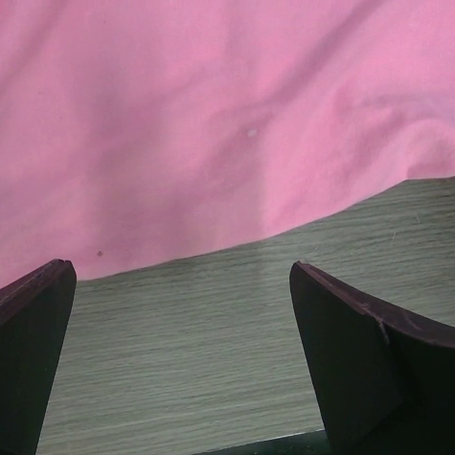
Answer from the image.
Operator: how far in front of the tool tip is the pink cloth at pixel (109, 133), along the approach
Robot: 7.4 centimeters in the pointing direction.
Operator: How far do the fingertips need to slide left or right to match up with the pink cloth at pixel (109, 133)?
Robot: Should be 3.6 centimeters to the left.
